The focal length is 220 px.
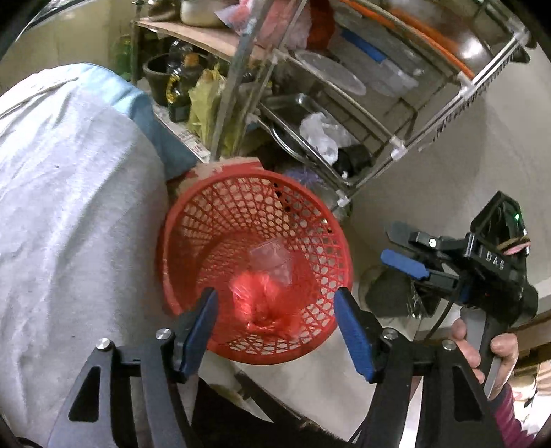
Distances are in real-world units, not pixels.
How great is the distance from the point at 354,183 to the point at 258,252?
0.900 ft

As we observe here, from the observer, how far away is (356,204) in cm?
96.0

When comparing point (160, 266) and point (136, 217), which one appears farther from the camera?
point (160, 266)

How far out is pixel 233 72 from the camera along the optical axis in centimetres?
38.6

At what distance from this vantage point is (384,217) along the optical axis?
88.8cm

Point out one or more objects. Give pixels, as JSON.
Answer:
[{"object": "crumpled red plastic bag", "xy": [261, 304]}, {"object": "red mesh basket", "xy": [310, 239]}, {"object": "desk", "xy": [62, 204]}]

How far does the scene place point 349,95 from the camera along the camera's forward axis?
358 millimetres

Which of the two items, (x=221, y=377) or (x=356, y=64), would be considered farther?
(x=221, y=377)

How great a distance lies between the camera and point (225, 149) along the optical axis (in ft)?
2.08

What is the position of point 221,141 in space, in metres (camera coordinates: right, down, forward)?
(-0.151, -0.234, 0.576)

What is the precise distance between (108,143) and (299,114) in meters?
0.51

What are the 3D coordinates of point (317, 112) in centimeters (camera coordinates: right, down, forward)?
(12.3, -32.6, 57.0)

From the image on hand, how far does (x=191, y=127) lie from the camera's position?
683mm

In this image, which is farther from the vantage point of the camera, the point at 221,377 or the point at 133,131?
the point at 221,377

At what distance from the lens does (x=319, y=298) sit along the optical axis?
0.974 feet

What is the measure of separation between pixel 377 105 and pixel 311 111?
204mm

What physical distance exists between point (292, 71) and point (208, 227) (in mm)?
760

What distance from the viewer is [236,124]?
538 millimetres
